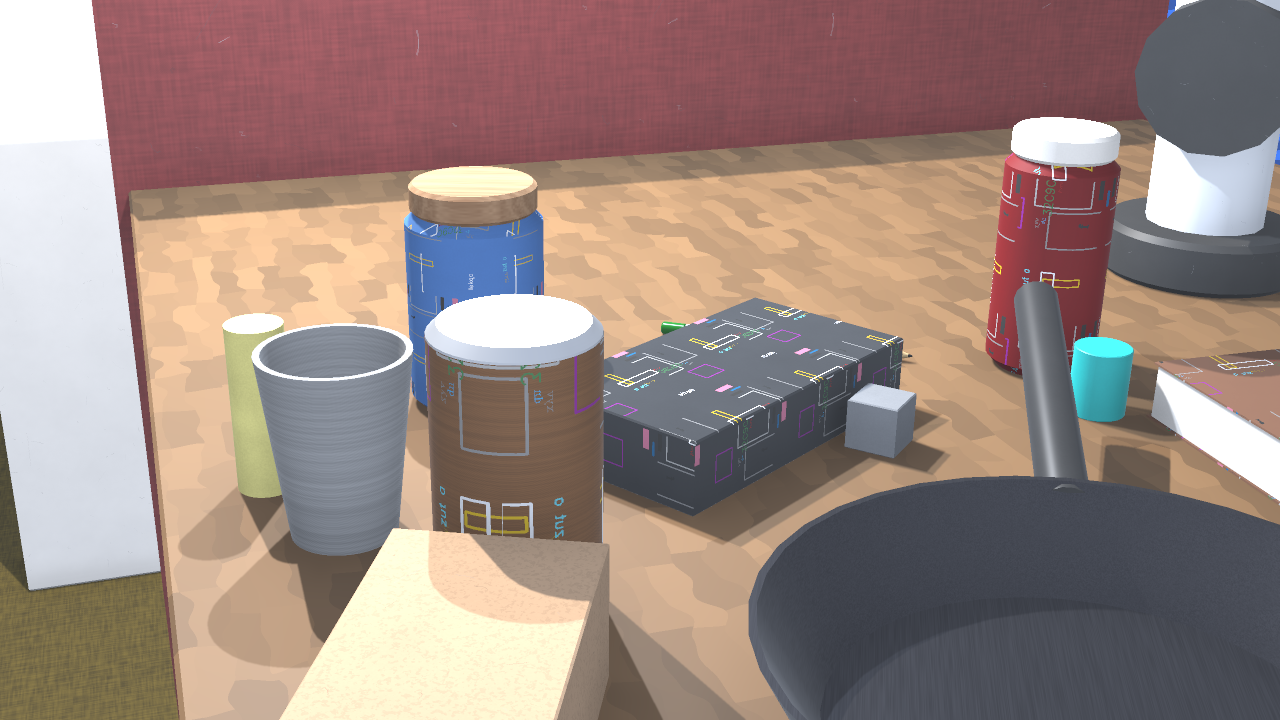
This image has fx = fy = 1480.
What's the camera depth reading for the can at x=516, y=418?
52.4 centimetres
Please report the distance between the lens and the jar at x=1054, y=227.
78.5 centimetres
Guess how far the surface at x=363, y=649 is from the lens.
45.8 centimetres
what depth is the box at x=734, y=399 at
69.5 centimetres
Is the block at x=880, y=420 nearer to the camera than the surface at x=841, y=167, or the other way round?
The block at x=880, y=420
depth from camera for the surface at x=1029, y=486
60.1 centimetres
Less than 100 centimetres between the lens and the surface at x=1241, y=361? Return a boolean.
True
